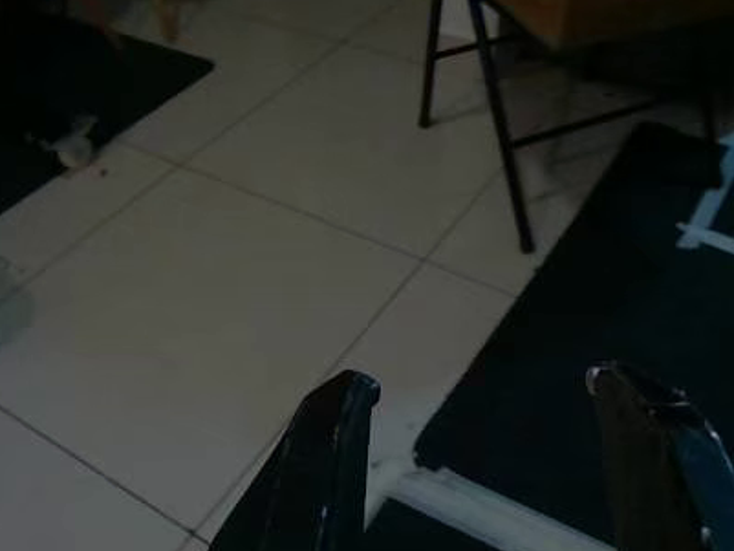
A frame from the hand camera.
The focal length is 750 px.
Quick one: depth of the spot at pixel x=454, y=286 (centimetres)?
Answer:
118.6 centimetres
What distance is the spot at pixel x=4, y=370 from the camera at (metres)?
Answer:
1.157 metres
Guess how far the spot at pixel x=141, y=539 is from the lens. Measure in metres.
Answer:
0.951 metres
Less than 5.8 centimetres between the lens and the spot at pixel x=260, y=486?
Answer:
No
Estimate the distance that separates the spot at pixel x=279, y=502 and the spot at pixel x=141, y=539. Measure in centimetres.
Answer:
96.4 centimetres
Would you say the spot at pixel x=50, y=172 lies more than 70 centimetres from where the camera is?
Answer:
Yes
